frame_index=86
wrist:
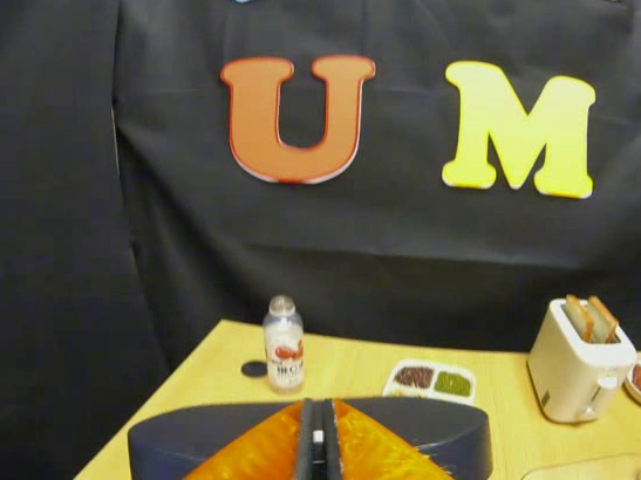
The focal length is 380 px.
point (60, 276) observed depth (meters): 0.67
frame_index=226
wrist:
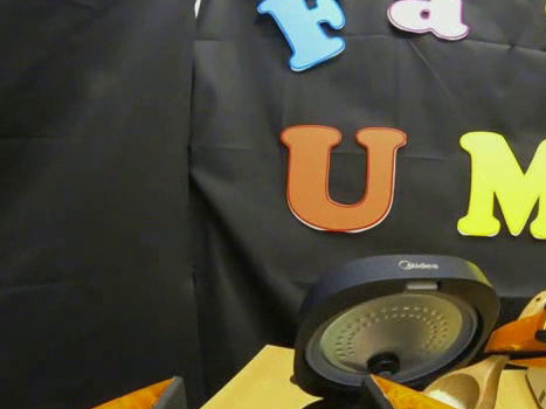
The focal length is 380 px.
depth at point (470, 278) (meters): 0.30
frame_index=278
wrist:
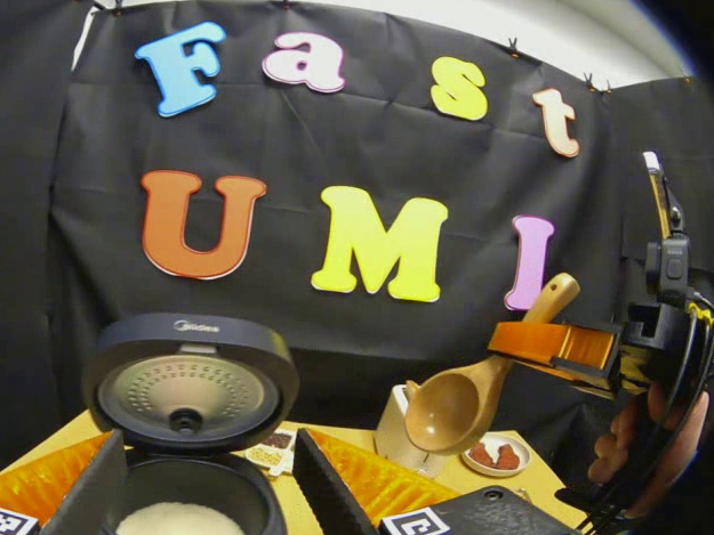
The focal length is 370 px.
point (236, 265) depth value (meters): 0.88
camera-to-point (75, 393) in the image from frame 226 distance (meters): 0.71
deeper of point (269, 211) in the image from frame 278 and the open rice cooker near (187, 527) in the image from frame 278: point (269, 211) in the image from frame 278
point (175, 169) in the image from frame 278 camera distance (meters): 0.83
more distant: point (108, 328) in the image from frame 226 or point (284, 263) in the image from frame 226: point (284, 263) in the image from frame 226
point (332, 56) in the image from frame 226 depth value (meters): 0.96
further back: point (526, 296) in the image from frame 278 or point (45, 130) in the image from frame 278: point (526, 296) in the image from frame 278
